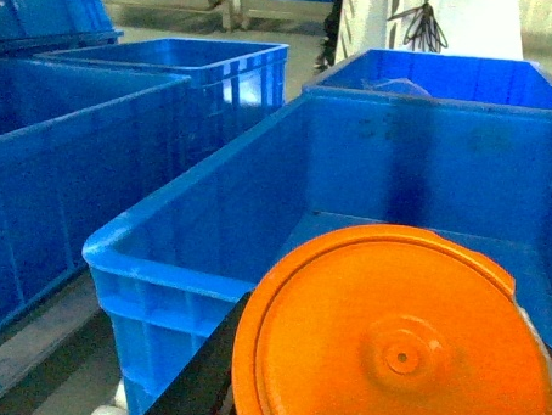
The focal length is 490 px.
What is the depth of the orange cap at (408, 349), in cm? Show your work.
Real size ≈ 4.1 cm
Edge pixels: (235, 349), (541, 349)
Size in the image = 541 - 235 = 306 px
Depth = focal length × real size / size in the image = 490 × 4.1 / 306 = 6.6 cm
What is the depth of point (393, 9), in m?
1.259
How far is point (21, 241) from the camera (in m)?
0.438
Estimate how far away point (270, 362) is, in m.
0.065
